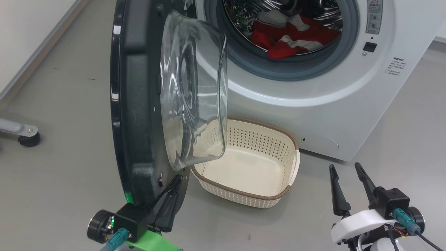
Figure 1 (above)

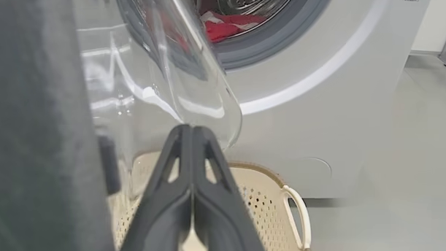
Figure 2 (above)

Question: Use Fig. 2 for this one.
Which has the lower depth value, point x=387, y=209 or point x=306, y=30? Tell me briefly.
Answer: Weighing point x=387, y=209 against point x=306, y=30 for camera distance, the nearer is point x=306, y=30.

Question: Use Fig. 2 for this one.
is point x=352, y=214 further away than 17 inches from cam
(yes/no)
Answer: Yes.

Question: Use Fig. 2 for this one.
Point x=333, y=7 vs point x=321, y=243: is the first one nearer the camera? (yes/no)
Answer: Yes.

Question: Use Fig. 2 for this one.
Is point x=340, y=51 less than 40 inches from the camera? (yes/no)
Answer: Yes.

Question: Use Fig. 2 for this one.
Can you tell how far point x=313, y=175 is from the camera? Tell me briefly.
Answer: The distance between the lens and point x=313, y=175 is 25.4 inches.

